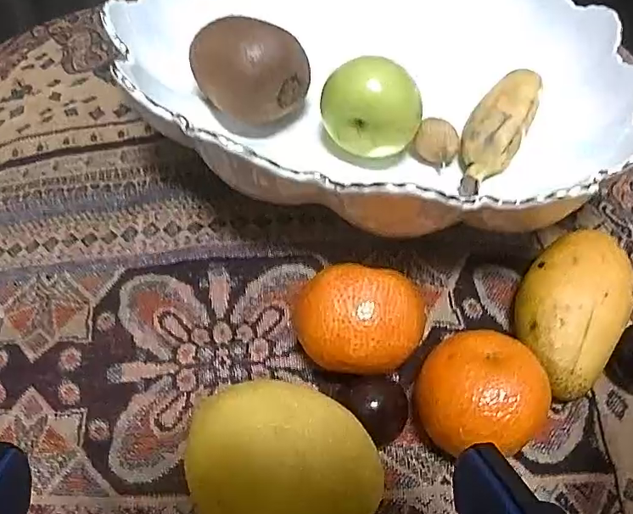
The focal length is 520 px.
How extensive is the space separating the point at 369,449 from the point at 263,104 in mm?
162

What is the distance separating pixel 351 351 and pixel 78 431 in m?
0.105

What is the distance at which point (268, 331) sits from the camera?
0.204 metres

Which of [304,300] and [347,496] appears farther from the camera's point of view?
[304,300]

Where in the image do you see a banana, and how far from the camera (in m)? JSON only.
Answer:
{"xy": [501, 121], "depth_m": 0.241}

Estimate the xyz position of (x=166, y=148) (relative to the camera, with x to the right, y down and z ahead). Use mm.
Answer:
(-77, -58, 264)

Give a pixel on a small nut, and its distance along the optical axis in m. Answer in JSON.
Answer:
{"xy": [438, 140], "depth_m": 0.240}

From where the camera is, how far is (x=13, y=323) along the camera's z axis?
196mm

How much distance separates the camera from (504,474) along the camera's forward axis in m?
0.095

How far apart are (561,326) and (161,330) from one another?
157mm

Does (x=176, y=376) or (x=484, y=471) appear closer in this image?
(x=484, y=471)

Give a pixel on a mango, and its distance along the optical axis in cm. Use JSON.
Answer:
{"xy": [574, 310], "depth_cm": 18.4}

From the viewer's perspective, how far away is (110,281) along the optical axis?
0.701 feet

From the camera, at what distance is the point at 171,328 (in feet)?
0.662

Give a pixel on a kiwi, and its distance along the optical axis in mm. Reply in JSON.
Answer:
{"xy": [248, 69], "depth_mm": 226}

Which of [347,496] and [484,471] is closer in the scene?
[484,471]

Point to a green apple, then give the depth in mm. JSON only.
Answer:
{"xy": [371, 106], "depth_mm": 223}

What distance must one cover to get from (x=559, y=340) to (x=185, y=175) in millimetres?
187

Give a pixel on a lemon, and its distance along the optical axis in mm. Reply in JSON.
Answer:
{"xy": [282, 473], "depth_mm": 127}

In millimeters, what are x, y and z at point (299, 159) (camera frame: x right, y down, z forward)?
(-7, -48, 252)

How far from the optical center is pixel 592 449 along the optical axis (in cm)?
18.1

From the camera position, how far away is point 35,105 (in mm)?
286

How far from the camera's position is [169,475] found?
166mm
